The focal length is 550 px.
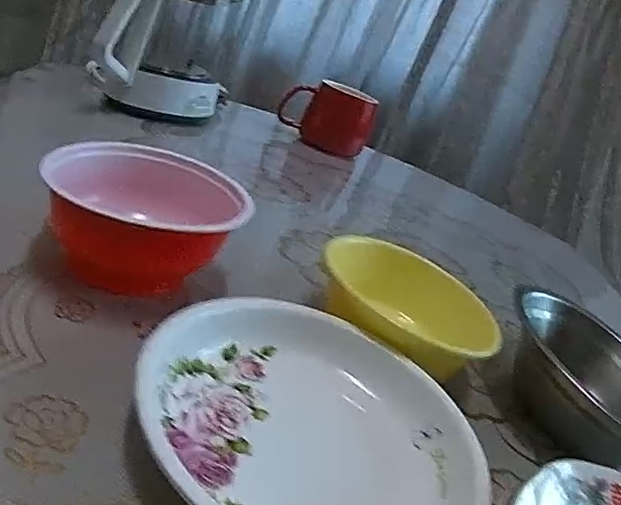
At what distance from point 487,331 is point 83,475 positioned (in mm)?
243

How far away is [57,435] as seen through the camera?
0.180m

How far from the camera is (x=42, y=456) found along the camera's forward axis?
0.169 metres

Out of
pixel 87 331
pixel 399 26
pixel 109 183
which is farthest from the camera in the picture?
pixel 399 26

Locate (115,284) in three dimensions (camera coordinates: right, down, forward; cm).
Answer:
(-10.0, 1.3, 27.2)

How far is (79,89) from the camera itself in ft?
2.064

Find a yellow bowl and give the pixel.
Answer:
(409, 305)

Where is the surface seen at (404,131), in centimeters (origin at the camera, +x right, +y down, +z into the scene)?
(32.8, -44.0, 189.5)

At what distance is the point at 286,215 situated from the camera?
18.20 inches

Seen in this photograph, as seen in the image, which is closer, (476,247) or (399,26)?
(476,247)

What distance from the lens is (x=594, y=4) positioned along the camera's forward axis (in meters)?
1.597

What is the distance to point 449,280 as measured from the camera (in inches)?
14.43

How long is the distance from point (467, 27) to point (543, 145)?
0.474m

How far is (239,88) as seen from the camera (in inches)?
70.57

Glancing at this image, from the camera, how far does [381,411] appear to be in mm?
259

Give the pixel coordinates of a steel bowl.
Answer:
(600, 386)

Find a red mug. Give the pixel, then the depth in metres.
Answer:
[334, 118], 0.702 metres

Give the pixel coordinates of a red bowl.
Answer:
(142,225)

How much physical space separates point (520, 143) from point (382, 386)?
5.705ft

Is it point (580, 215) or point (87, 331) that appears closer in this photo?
point (87, 331)

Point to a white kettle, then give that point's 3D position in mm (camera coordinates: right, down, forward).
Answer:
[160,56], at (-159, -231, 578)

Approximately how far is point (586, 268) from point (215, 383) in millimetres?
803

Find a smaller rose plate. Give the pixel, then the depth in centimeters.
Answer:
[320,448], 22.3 centimeters
